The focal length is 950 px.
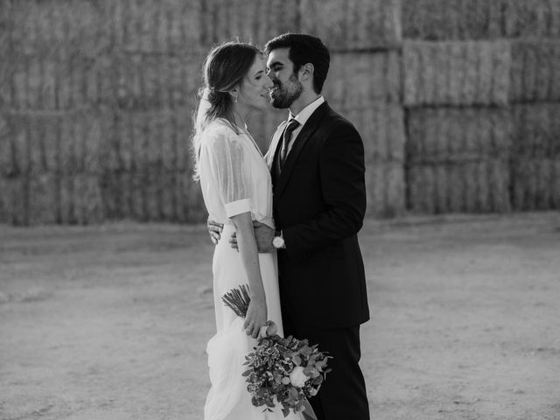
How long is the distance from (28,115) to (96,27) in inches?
56.8

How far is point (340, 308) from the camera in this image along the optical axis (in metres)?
3.71

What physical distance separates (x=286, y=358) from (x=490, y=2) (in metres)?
10.0

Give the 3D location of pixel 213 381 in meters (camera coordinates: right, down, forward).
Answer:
(-0.26, 0.66, 3.66)

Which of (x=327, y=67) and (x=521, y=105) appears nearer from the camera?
(x=327, y=67)

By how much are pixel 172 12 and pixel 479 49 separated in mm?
4011

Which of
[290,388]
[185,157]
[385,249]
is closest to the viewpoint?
[290,388]

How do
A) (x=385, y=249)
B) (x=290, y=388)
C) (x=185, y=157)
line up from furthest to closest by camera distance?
(x=185, y=157), (x=385, y=249), (x=290, y=388)

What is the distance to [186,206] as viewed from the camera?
1227cm

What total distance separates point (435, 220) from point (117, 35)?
15.5 ft

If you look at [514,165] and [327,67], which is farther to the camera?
[514,165]

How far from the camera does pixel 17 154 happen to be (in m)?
12.2

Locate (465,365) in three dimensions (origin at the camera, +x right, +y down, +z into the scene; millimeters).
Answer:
(1135, 948, 5781)

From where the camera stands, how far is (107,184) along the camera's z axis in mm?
12289

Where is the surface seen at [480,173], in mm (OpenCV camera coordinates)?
(2684, -485, 12656)

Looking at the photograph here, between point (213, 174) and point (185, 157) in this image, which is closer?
point (213, 174)

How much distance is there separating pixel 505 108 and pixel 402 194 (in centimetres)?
183

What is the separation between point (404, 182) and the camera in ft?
41.2

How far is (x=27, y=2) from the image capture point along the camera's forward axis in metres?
12.0

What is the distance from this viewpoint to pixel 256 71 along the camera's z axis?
11.6ft

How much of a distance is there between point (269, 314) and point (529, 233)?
834 cm

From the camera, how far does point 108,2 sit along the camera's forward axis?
472 inches

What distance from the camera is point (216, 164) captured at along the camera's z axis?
3518mm
